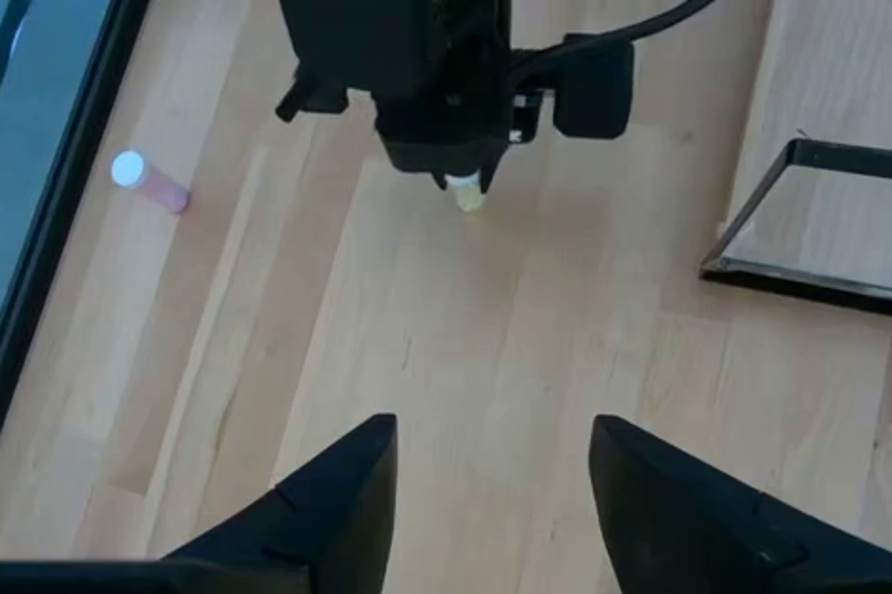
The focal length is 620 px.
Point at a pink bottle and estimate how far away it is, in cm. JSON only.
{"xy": [135, 173], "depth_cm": 44.0}
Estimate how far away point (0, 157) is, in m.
1.62
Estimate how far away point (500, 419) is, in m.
0.42
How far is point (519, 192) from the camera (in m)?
0.45
